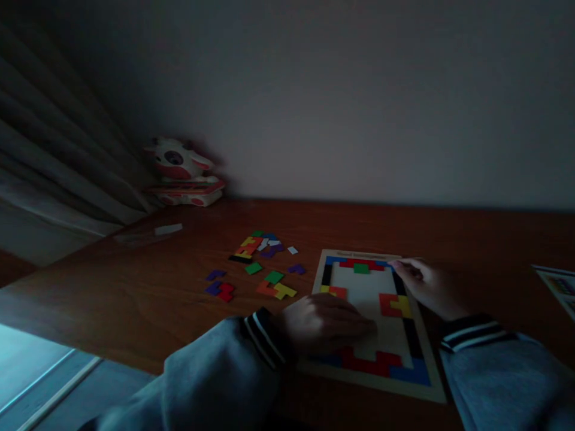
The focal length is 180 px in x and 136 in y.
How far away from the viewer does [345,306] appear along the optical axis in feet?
0.90

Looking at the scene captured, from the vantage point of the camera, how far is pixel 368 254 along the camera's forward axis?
1.317 ft

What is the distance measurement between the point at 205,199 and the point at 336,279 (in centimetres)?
57.9

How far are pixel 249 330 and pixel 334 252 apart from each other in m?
0.25

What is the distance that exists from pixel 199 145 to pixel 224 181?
6.98 inches

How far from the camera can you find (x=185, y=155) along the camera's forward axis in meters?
0.66

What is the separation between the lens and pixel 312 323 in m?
0.23

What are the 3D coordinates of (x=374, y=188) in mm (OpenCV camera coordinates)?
(354, -142, 712)

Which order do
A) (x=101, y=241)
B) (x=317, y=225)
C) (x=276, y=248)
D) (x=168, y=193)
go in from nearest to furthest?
(x=276, y=248), (x=317, y=225), (x=101, y=241), (x=168, y=193)

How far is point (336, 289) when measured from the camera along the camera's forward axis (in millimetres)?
339

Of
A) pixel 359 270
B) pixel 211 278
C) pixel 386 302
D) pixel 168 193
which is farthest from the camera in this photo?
pixel 168 193

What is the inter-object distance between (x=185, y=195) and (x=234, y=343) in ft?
2.12

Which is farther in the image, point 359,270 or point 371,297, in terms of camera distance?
point 359,270

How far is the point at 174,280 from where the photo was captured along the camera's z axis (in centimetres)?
43.3

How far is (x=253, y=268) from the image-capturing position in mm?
425

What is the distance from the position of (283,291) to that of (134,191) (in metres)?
0.66

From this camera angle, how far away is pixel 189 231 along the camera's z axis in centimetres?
59.7

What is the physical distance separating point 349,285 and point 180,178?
2.363 ft

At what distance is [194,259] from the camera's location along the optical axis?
1.580ft

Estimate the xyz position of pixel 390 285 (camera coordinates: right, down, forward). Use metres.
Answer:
(0.193, 0.174, 0.331)

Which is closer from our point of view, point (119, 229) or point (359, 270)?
point (359, 270)

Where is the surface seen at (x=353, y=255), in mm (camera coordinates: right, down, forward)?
(150, 120, 407)

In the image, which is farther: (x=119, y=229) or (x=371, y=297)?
(x=119, y=229)
